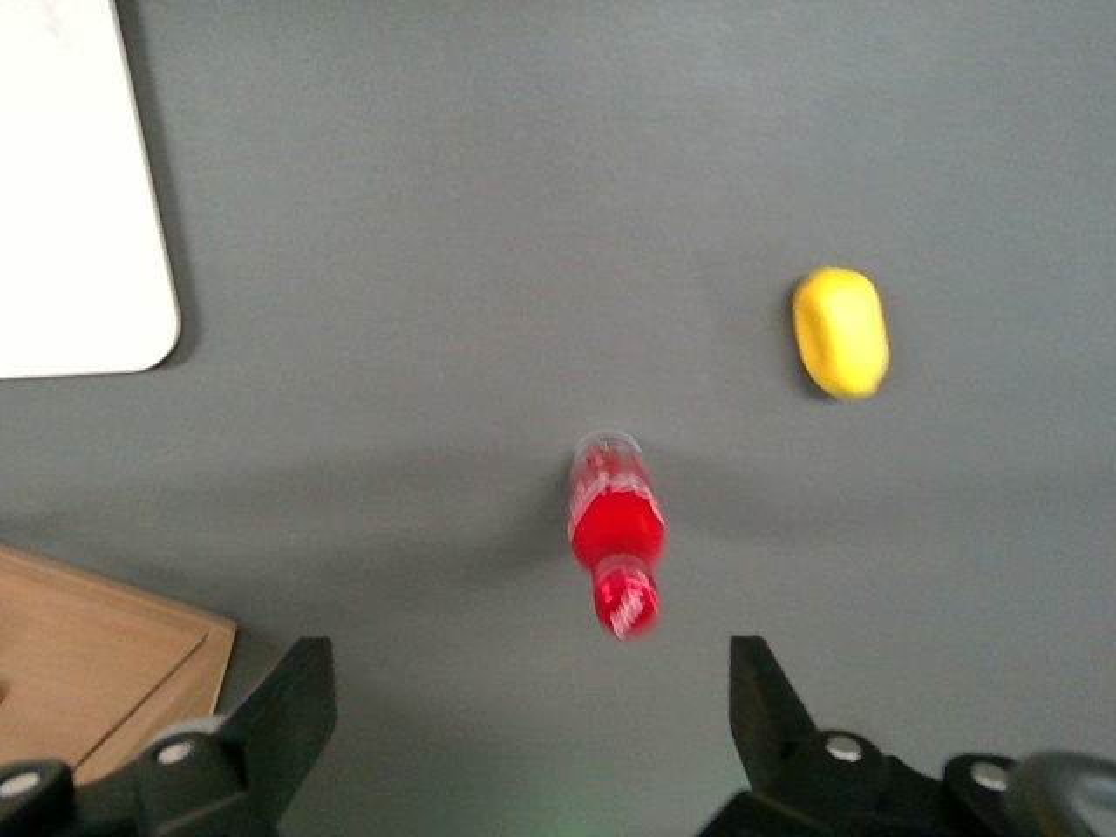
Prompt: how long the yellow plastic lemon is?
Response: roughly 8.3 centimetres

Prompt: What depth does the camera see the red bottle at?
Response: roughly 32.5 centimetres

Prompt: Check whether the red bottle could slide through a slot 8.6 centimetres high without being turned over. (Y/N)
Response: N

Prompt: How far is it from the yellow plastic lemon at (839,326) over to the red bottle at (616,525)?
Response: roughly 19.8 centimetres

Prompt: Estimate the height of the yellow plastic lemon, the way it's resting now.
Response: roughly 3.4 centimetres

